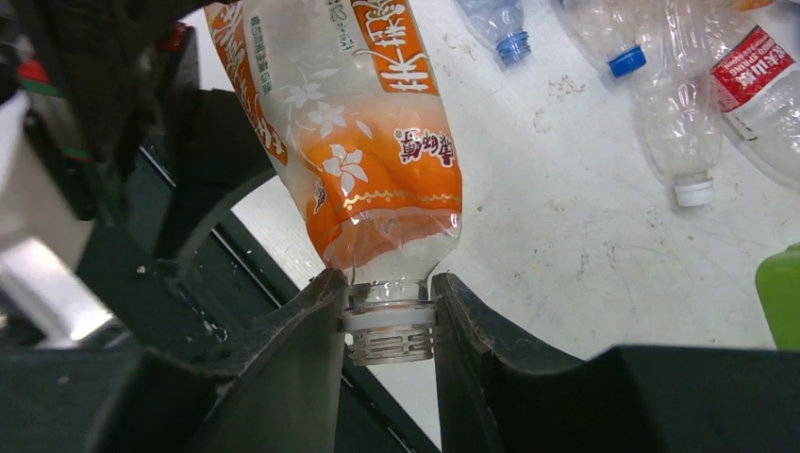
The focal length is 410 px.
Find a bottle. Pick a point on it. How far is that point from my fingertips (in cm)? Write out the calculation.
Where the fingertips would meet: pixel (388, 276), depth ≈ 14.9 cm
Bottle: pixel (504, 23), depth ≈ 40.8 cm
Ahead = object depth - fingertip depth = 40.8 - 14.9 = 25.9 cm
Right of the fingertips ≈ 11.0 cm
Down from the fingertips ≈ -22.1 cm
Straight-line distance = √(ahead² + right² + down²) = √(25.9² + 11.0² + (-22.1)²) = 35.8 cm
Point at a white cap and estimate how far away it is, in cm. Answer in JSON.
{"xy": [695, 193], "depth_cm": 38.7}
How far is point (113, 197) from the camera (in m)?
0.141
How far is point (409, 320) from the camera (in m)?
0.121
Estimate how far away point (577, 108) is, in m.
0.426
